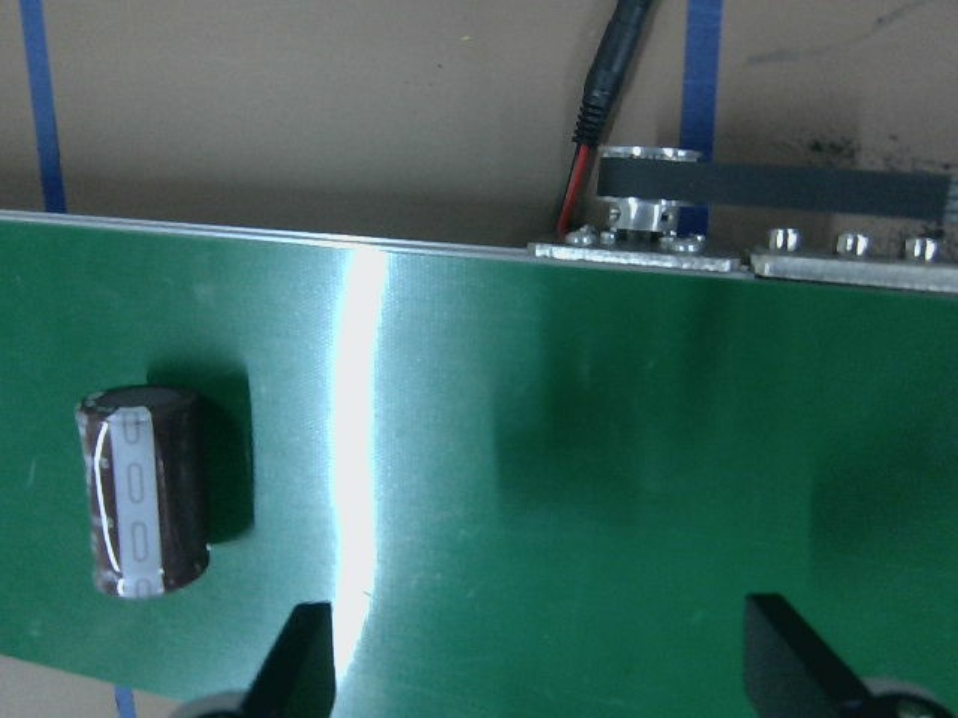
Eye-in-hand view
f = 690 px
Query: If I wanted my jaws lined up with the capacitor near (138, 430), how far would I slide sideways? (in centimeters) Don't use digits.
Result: left: ten centimetres
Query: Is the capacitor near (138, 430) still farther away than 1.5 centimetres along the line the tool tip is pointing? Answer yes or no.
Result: yes
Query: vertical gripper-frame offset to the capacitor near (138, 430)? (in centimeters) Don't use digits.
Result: up: four centimetres
